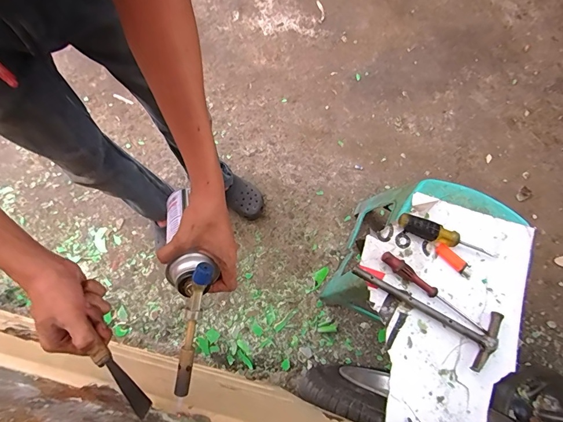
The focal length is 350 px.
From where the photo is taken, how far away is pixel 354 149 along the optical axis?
1.20 metres

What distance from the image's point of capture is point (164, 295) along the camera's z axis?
107.2cm

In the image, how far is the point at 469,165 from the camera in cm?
118.0

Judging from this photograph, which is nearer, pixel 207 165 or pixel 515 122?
pixel 207 165

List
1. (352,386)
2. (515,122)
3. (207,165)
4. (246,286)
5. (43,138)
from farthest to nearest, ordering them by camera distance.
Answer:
(515,122) → (246,286) → (352,386) → (43,138) → (207,165)

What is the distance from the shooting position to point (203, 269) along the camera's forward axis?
1.250 ft

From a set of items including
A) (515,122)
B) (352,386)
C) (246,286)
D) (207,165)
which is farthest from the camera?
(515,122)

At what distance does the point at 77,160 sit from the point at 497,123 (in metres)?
1.27

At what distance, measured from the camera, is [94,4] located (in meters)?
0.52

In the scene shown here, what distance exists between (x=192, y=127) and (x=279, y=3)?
1.18m

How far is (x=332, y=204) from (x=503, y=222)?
1.825 feet

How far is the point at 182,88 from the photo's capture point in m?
0.38

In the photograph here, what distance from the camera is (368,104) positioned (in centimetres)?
124.2

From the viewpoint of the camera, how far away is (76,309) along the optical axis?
0.37 meters

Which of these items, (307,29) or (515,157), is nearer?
(515,157)

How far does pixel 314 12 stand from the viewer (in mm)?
1331

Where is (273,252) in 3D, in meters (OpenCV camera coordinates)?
(-0.026, 0.130, 1.111)

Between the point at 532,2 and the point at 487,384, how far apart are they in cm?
144.1

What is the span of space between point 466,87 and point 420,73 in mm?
169

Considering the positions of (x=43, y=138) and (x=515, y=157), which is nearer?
(x=43, y=138)

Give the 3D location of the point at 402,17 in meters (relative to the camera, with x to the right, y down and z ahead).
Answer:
(0.455, -0.724, 1.326)

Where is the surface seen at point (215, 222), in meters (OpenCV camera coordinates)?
(-0.077, 0.014, 0.414)

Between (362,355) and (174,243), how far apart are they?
81.1 cm
